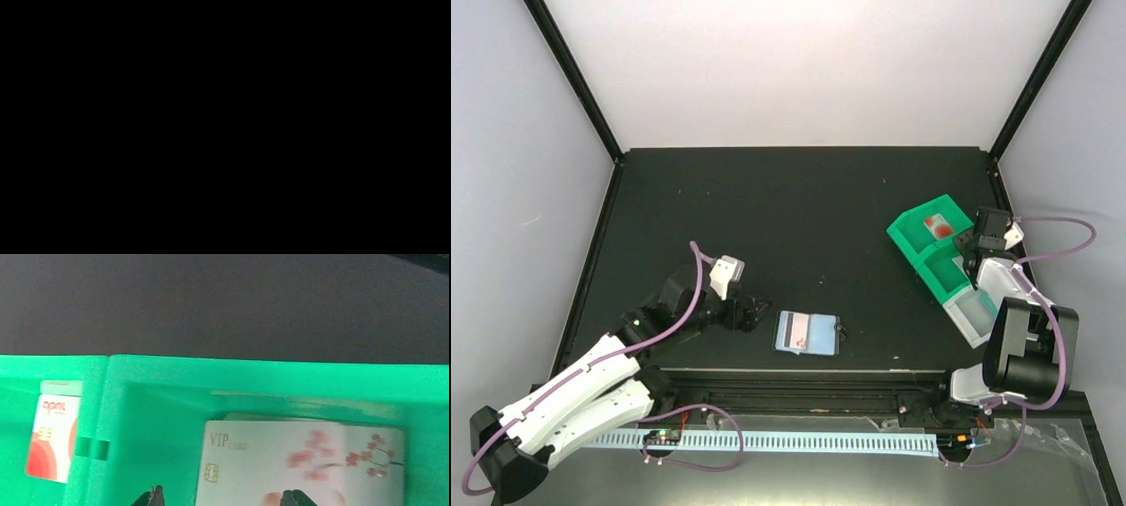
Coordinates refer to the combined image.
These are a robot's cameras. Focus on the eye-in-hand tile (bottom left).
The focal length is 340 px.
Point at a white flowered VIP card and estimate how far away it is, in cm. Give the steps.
Location: (303, 478)
Endpoints: (196, 488), (403, 494)
Size in pixels = √((403 − 196)² + (494 − 488)²) = 207 px
Actual size ≈ 9.7 cm
Depth = focal length × actual size / size in pixels = 340 × 9.7 / 207 = 15.9 cm
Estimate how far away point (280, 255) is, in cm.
19.7
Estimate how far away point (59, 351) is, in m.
0.25
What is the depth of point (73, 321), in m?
0.25
